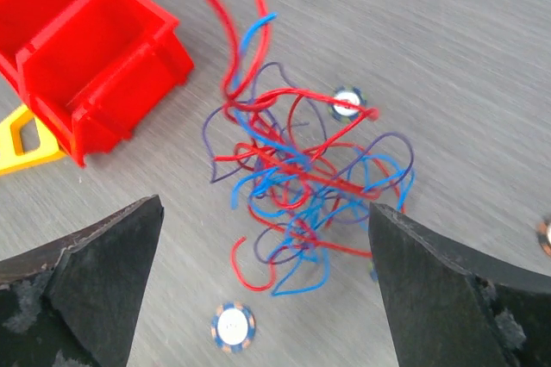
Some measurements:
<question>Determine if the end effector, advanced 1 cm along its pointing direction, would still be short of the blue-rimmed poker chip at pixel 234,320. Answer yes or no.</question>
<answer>yes</answer>
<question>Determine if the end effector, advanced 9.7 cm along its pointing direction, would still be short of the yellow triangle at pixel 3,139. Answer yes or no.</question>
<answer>yes</answer>
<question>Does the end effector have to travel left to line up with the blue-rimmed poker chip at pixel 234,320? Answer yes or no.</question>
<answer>yes</answer>
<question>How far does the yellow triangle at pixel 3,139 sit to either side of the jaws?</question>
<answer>Should be 32.2 cm to the left.</answer>
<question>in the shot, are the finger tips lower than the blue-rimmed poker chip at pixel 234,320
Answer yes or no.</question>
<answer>No.</answer>
